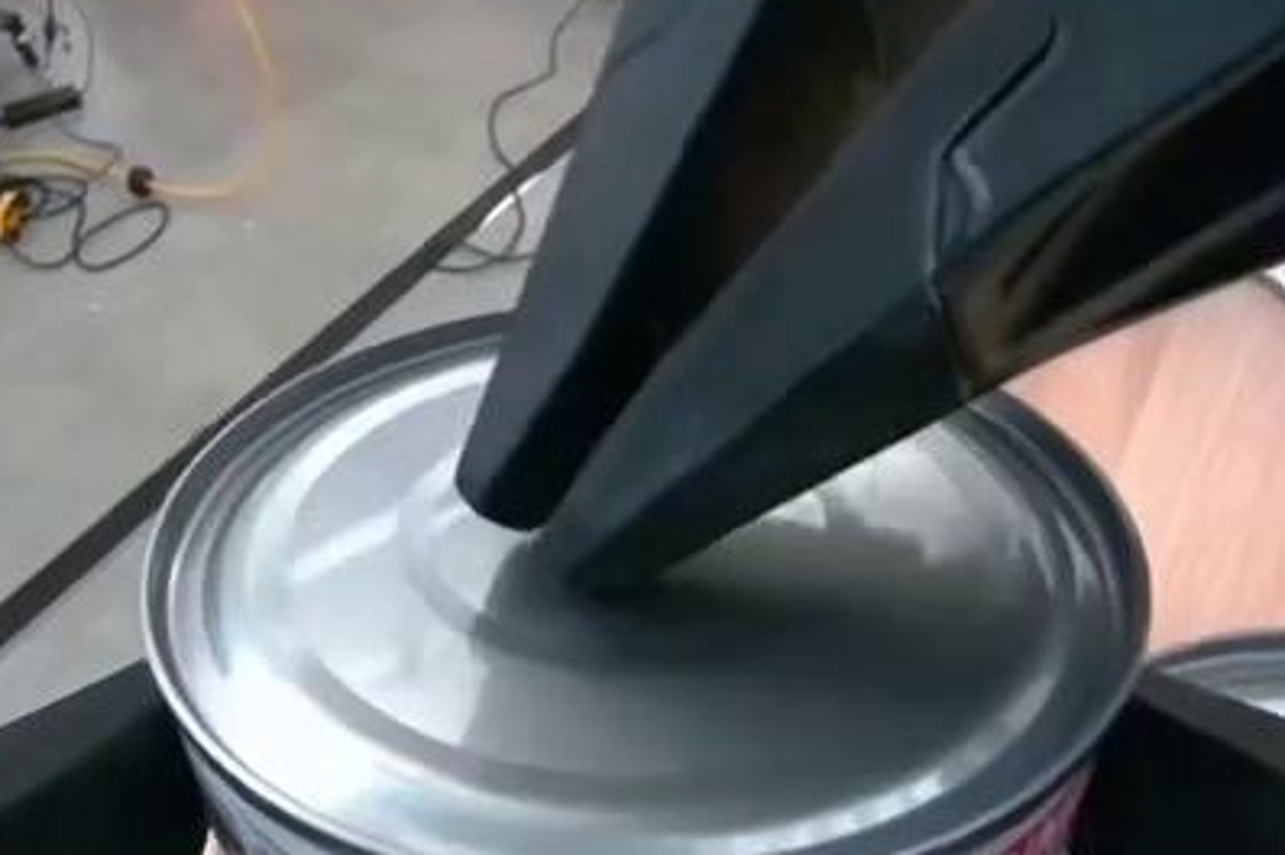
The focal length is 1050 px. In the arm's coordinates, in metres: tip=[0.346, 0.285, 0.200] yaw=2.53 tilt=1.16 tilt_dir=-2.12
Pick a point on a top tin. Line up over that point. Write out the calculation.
Top tin: at (775, 727)
Going straight down, the gripper lands at: (634, 682)
Offset right in the image ≈ 0.010 m
Offset up in the image ≈ -0.021 m
Image right, in the arm's axes = (cos(yaw), sin(yaw)) = (cos(2.53), sin(2.53)) = (-0.819, 0.574)
Image up, in the arm's axes = (-sin(yaw), cos(yaw)) = (-0.574, -0.819)
Move = offset right · image right + offset up · image up = 0.010 · (-0.819, 0.574) + (-0.021) · (-0.574, -0.819) = (0.004, 0.023) m
Target = tip + move = (0.346, 0.285) + (0.004, 0.023) = (0.350, 0.308) m
Distance to move = √(0.004² + 0.023²) = 0.023 m
Lined up before the move (within 0.02 m)? 0.023 ≥ 0.02, so no
